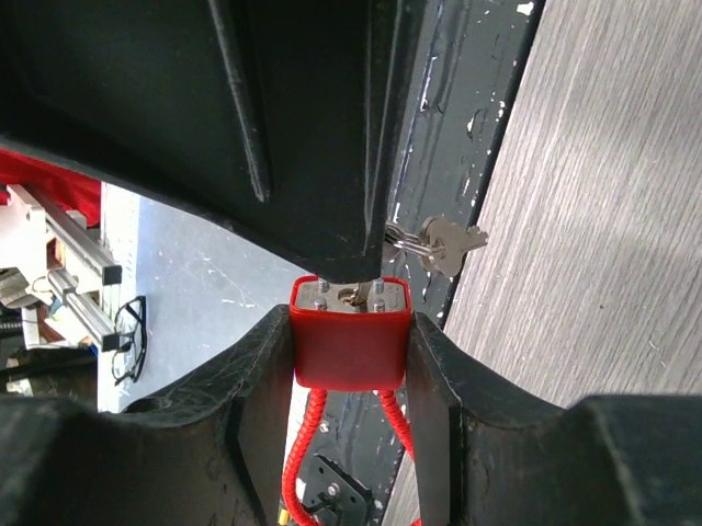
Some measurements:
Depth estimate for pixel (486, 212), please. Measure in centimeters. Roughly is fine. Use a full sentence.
The depth of pixel (486, 212) is 30 centimeters.

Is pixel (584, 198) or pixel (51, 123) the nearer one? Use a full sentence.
In the comparison between pixel (584, 198) and pixel (51, 123), the closer to the camera is pixel (51, 123).

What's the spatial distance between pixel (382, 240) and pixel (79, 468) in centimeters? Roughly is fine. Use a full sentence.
From pixel (382, 240) to pixel (79, 468) it is 7 centimeters.

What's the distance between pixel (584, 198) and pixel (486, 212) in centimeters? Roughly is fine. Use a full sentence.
distance from pixel (584, 198) to pixel (486, 212) is roughly 6 centimeters

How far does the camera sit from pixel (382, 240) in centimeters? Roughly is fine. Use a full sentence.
The depth of pixel (382, 240) is 10 centimeters.

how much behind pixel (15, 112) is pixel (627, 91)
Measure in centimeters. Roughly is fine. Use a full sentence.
The depth gap between pixel (15, 112) and the farther pixel (627, 91) is 17 centimeters.

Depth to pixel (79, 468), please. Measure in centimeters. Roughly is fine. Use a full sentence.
The distance between the lens and pixel (79, 468) is 4 centimeters.

